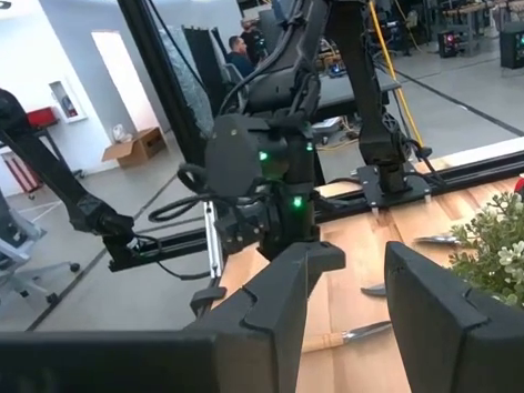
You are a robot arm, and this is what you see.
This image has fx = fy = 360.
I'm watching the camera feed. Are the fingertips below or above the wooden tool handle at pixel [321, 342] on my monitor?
above
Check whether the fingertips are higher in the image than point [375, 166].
no
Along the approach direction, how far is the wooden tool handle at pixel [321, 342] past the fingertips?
0.274 m
